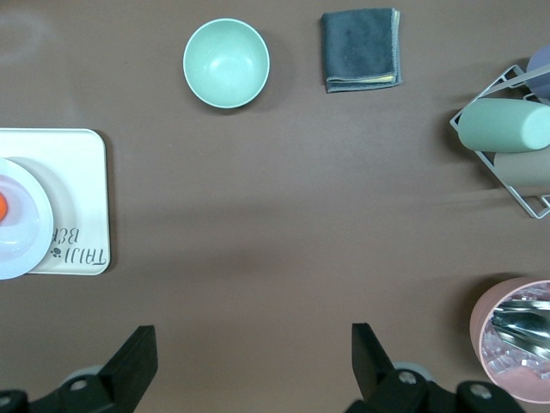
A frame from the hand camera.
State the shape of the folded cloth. The folded cloth is roughly rectangular.
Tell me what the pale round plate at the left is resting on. It is resting on the white tray with lettering.
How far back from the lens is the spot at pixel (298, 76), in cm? 56.0
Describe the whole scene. A brownish-grey surface is seen from above, with a mint green bowl and a folded blue-grey cloth near the top. A white tray with a pale plate is at the left, while a white rack of cups and a pink container with metal utensils are at the right. Two black gripper parts reach in from the bottom edge.
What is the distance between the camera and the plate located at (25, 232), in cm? 61.5
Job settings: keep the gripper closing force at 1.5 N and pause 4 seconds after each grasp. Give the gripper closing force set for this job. 1.5 N
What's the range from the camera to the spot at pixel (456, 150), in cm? 56.0
